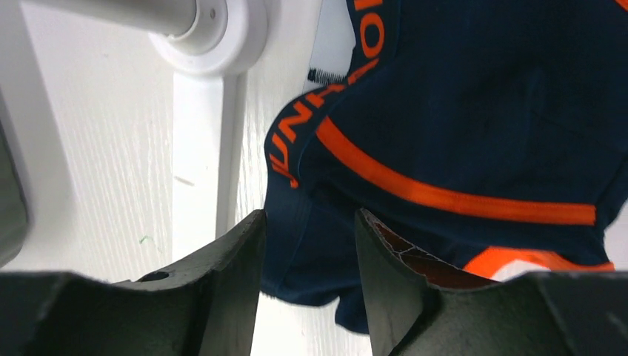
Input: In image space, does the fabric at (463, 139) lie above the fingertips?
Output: yes
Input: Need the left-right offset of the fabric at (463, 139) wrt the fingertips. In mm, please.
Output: 74 mm to the right
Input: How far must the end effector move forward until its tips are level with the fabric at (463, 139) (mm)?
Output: 31 mm
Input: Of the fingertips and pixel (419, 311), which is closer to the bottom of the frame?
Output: pixel (419, 311)
